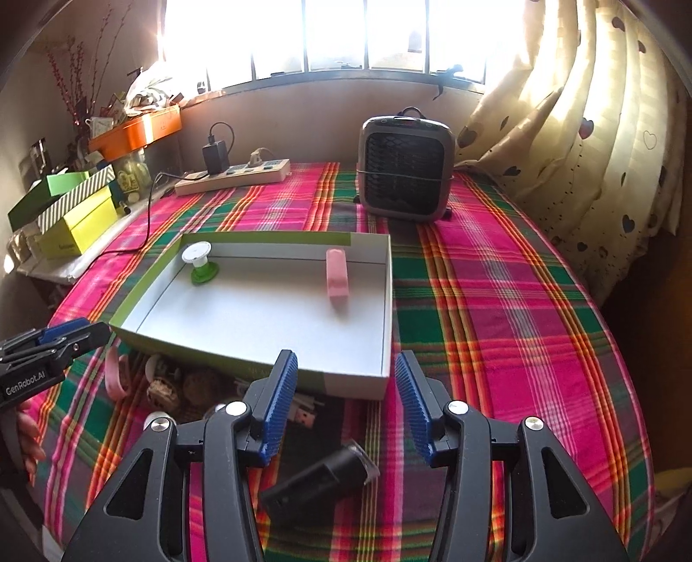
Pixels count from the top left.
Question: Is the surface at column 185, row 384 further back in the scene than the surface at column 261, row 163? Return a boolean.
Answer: False

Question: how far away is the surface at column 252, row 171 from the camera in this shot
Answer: Roughly 18.0 in.

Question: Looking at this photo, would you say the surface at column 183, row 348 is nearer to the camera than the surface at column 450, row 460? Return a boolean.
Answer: False

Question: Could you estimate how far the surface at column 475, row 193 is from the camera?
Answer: Roughly 16.8 in.

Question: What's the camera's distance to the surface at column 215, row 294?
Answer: Roughly 9.6 in.

